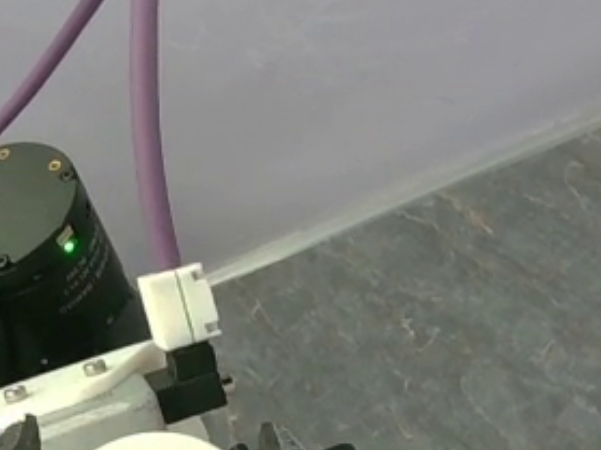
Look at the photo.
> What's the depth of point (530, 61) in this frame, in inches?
33.6 in.
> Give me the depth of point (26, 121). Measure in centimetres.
71.7 cm.
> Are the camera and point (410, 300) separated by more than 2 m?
No.
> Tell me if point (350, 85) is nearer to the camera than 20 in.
No.
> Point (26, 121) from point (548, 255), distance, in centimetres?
45.3 cm.
